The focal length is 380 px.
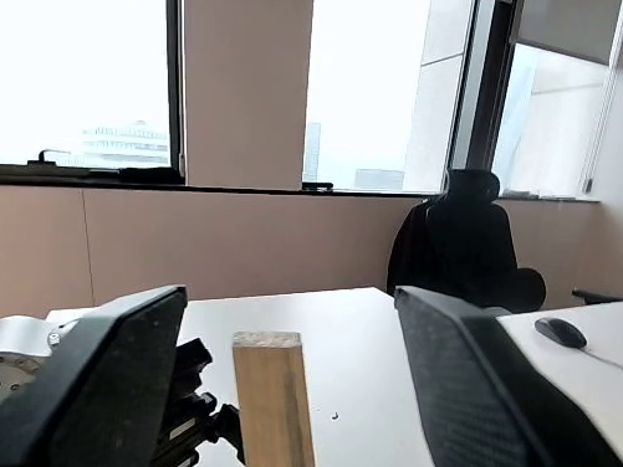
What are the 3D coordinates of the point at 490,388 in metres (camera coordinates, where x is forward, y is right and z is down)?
(0.062, 0.030, 0.026)

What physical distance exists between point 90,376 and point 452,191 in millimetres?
1458

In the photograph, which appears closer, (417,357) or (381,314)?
(417,357)

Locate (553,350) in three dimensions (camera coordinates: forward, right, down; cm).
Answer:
(64.3, 42.0, 20.4)

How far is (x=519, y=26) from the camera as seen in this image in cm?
183.4

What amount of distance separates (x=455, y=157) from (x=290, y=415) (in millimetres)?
2011

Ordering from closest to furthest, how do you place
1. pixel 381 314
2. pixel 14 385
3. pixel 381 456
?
pixel 14 385
pixel 381 456
pixel 381 314

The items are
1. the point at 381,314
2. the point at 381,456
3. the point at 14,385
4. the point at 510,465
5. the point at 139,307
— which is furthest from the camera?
the point at 381,314

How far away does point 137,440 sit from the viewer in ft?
0.240

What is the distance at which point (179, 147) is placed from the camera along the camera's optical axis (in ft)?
4.334

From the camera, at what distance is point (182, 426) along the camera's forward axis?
8.25 inches

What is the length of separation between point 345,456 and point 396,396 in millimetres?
133

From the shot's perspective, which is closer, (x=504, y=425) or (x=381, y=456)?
(x=504, y=425)

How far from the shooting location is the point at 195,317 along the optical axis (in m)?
0.699

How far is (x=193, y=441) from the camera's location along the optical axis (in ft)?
0.704

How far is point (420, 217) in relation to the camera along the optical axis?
1358mm

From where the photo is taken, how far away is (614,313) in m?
0.827

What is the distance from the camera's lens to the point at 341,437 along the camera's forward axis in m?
0.406

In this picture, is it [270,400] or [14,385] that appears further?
[14,385]

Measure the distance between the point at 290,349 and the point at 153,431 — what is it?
44 mm

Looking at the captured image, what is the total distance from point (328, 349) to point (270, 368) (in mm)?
514

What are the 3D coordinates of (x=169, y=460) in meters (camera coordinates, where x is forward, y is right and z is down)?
(0.201, -0.081, 0.129)

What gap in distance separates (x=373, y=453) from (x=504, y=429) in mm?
390
